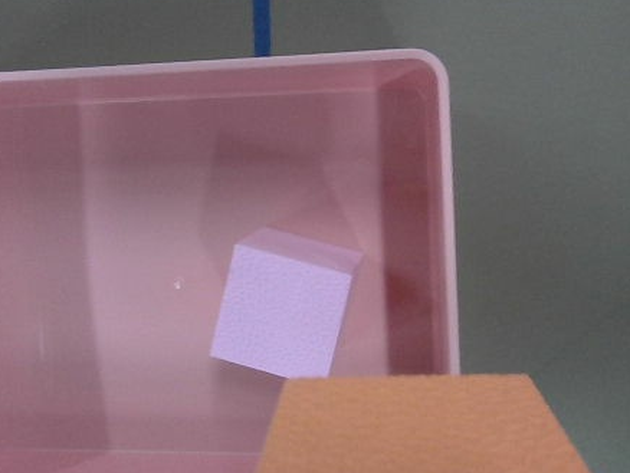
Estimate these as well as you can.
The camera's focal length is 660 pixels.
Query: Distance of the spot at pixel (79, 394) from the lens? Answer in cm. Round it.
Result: Approximately 44 centimetres
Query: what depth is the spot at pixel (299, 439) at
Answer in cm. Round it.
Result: Approximately 11 centimetres
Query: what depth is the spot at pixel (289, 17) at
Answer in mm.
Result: Approximately 376 millimetres
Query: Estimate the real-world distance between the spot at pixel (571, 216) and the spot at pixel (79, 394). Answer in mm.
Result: Approximately 323 millimetres
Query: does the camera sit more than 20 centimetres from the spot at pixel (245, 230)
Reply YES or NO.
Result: YES
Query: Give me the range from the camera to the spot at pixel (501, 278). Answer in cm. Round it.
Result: Approximately 38 centimetres
